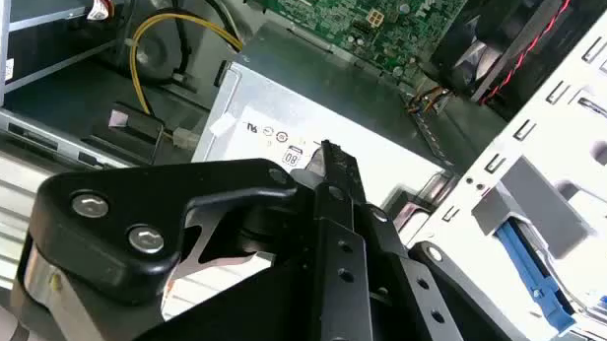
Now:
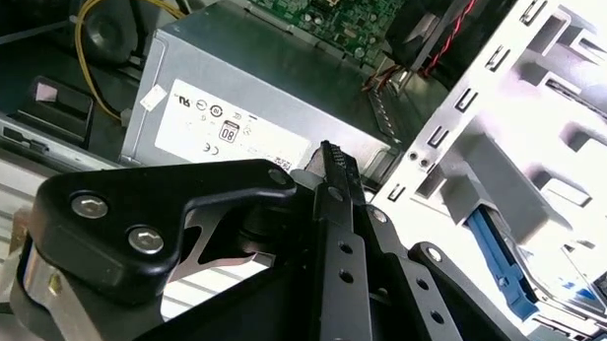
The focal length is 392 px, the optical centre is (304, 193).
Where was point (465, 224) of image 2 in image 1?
[495, 235]
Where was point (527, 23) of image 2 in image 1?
[588, 61]
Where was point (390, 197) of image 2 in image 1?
[445, 218]
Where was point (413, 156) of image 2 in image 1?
[469, 180]
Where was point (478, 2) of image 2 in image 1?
[541, 40]
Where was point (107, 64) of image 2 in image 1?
[150, 81]
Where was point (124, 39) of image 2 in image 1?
[167, 57]
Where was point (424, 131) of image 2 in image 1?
[481, 158]
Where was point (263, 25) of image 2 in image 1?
[306, 45]
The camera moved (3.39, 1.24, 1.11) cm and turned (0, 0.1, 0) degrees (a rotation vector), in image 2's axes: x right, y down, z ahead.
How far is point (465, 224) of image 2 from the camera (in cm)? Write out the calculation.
Match in image 1: (495, 235)
Lens distortion: small
Without the rotation = (495, 235) rotated by (0, -0.1, 0) degrees = (494, 235)
Disparity in x = 494 - 465 = 29 px
Pixels from centre = 494 - 304 = 190 px
Depth = (focal length * move right - pixels from centre * move ahead) / disparity = (392 * 3.39 - 190 * 1.11) / 29 = (1328.88 - 210.9) / 29 = 1117.98 / 29 = 38.6 cm
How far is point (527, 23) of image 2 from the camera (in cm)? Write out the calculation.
Match in image 1: (588, 61)
Lens distortion: small
Without the rotation = (588, 61) rotated by (0, -0.1, 0) degrees = (587, 61)
Disparity in x = 587 - 527 = 60 px
Pixels from centre = 587 - 304 = 283 px
Depth = (focal length * move right - pixels from centre * move ahead) / disparity = (392 * 3.39 - 283 * 1.11) / 60 = (1328.88 - 314.13) / 60 = 1014.75 / 60 = 16.9 cm
